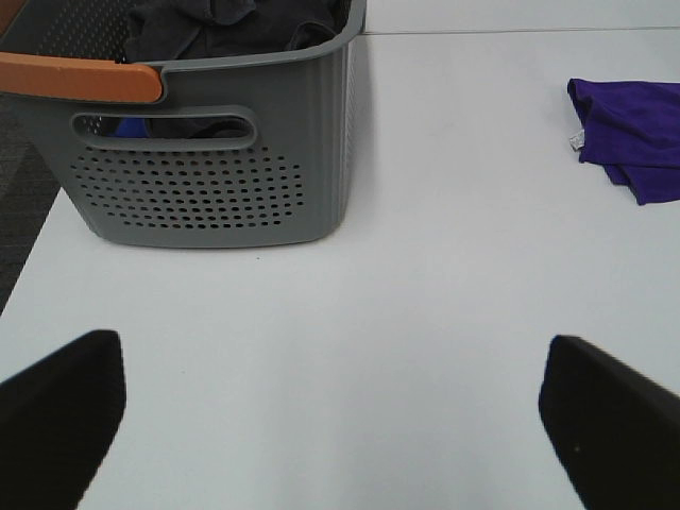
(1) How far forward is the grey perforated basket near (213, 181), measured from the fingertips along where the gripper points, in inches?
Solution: 10.0
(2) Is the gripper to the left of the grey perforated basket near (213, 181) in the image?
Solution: no
